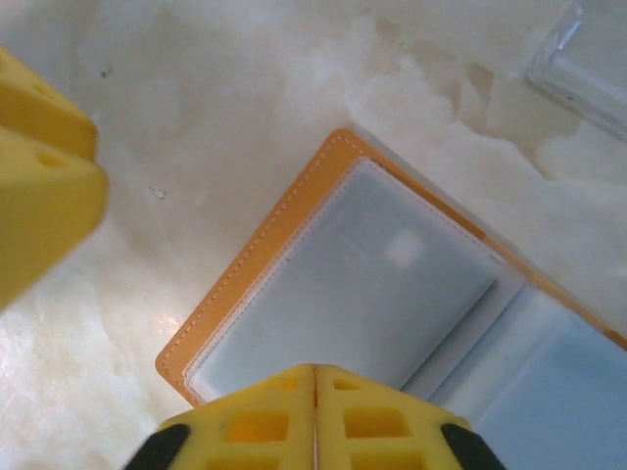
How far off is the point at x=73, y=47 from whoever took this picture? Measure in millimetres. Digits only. 160
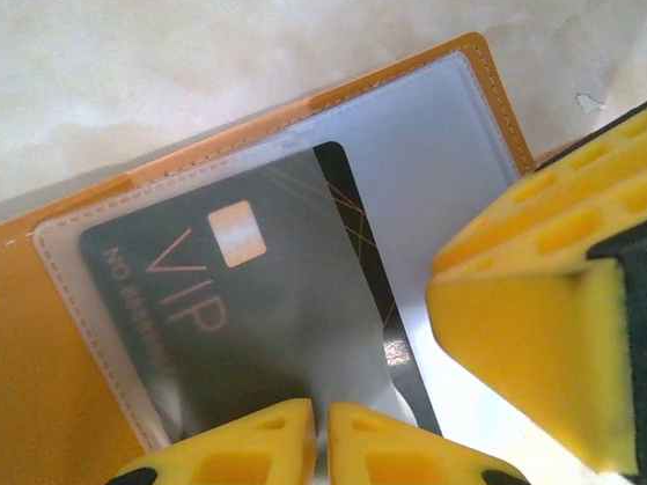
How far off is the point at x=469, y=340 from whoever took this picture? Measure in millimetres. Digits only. 83
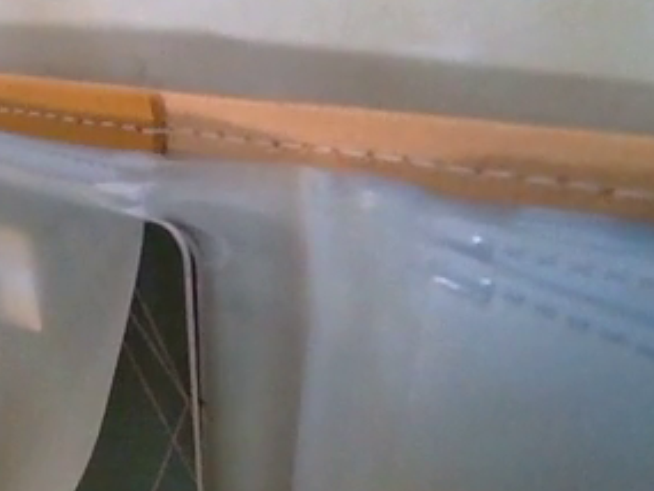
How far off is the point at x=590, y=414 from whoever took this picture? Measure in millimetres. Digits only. 75
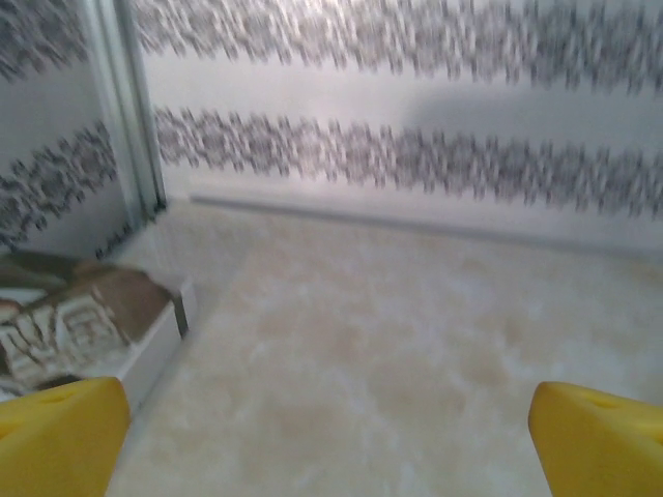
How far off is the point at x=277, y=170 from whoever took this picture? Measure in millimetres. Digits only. 514
